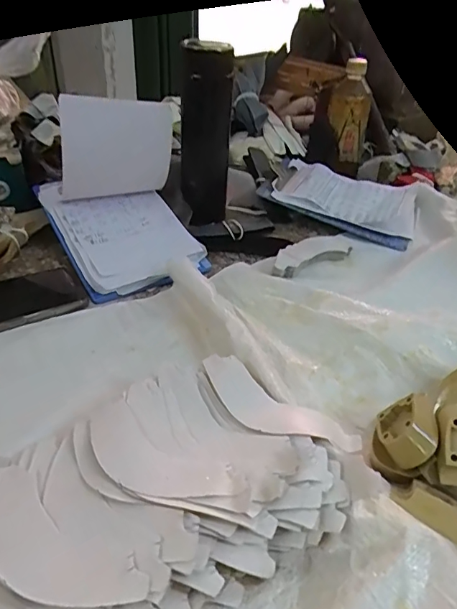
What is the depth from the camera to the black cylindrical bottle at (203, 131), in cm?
62.6
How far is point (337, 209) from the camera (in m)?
0.692
